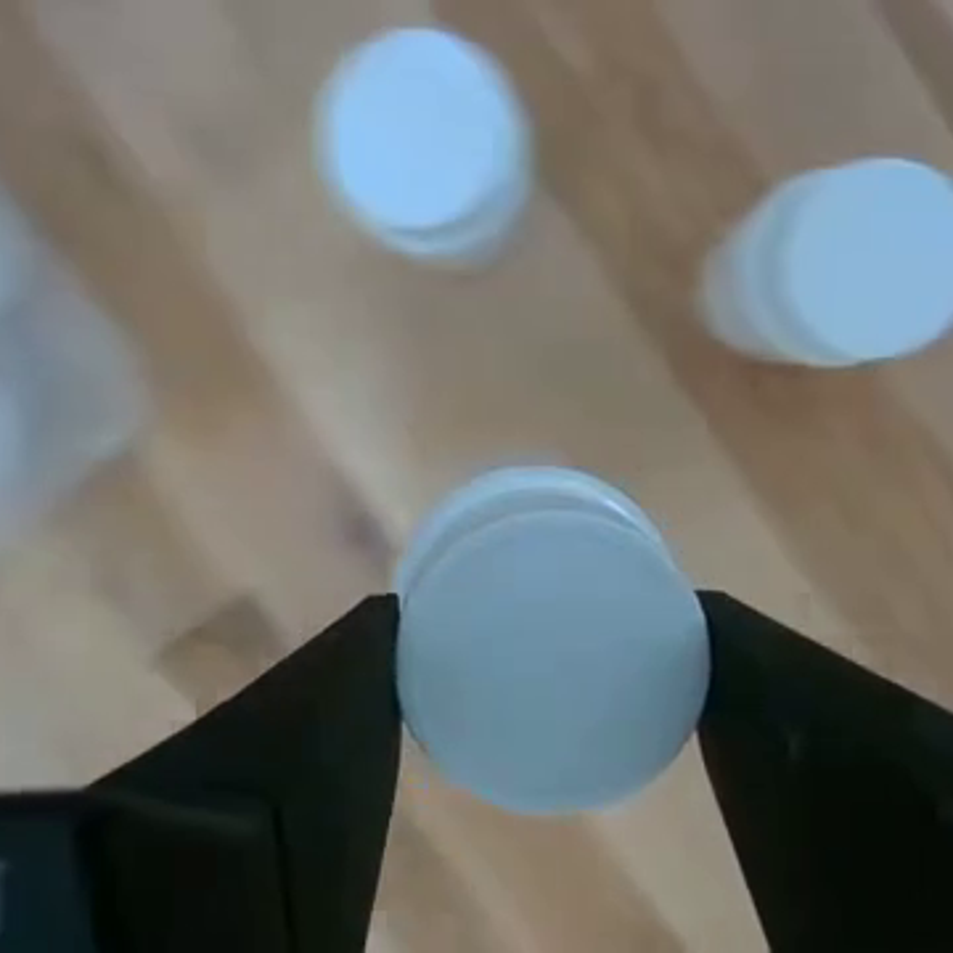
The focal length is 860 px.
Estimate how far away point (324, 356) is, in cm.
23.3
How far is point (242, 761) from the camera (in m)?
0.065
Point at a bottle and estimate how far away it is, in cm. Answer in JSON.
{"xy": [845, 273], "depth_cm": 15.2}
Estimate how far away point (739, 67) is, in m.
0.213
